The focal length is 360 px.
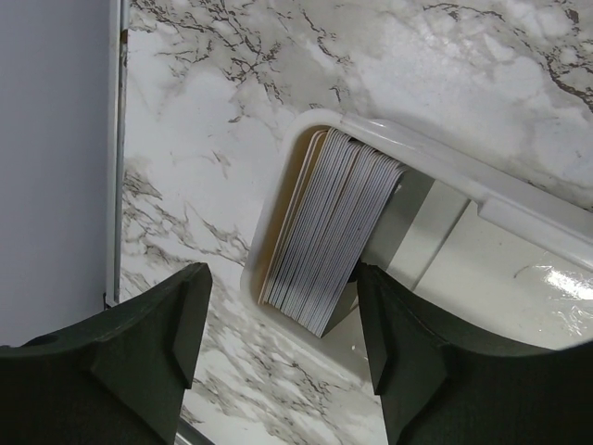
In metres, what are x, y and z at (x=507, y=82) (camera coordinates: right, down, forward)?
(0.082, -0.058, 0.143)

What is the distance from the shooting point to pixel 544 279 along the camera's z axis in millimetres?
157

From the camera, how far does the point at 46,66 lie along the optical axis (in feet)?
0.80

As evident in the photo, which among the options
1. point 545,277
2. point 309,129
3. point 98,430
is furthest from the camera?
point 545,277

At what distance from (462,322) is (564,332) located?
0.362 feet

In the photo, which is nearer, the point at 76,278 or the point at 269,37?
the point at 269,37

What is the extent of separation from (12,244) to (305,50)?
0.27 m

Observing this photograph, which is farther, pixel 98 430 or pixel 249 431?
pixel 249 431

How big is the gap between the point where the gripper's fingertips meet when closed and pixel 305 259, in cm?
1.2

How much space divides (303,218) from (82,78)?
9.01 inches

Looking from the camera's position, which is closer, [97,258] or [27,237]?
[27,237]

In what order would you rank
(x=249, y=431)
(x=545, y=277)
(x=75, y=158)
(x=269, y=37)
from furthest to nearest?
(x=249, y=431), (x=75, y=158), (x=269, y=37), (x=545, y=277)

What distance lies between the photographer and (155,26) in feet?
0.70

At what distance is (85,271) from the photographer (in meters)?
0.36

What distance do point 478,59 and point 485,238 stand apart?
0.248 feet

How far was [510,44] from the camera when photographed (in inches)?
5.44

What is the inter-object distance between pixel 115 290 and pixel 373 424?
10.80 inches

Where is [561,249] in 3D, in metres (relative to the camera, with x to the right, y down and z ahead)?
(0.074, 0.006, 0.102)

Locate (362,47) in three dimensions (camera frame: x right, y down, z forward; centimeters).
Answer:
(2.9, -8.1, 16.4)

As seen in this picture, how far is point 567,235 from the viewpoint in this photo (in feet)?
0.33

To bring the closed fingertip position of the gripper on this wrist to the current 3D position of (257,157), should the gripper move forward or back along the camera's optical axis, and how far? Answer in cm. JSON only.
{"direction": "forward", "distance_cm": 6.1}

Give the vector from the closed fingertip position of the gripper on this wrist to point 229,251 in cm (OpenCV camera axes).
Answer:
(-4.1, -0.2, 9.8)

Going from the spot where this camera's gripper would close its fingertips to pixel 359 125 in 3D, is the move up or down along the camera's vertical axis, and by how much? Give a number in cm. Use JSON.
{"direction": "up", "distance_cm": 5.2}

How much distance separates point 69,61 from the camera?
25.1 centimetres

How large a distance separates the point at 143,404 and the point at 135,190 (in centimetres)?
21.6

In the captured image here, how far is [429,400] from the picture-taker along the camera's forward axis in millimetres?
71

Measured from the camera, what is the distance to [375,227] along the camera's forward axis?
13.1 centimetres
